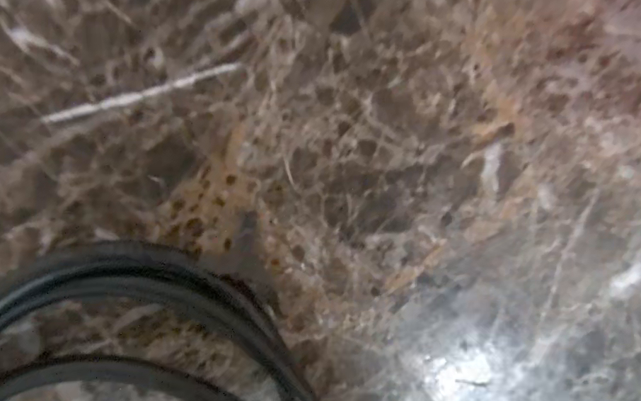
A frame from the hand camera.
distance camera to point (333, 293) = 10.2 centimeters
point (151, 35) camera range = 9.5 centimeters
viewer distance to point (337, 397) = 10.5 centimeters
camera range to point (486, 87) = 10.1 centimeters
